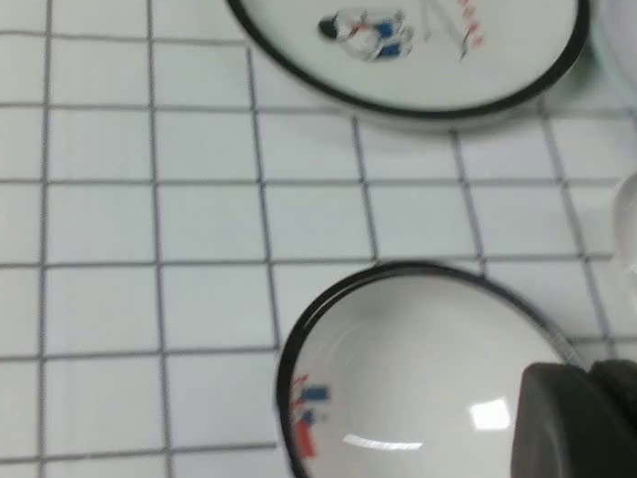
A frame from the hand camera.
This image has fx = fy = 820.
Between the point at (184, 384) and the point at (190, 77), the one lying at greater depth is the point at (190, 77).
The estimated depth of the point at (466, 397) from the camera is 32.1 centimetres.
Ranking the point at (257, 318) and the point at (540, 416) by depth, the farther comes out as the point at (257, 318).
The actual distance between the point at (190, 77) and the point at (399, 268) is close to 14.6 centimetres.
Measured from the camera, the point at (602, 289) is 37.2 centimetres away.
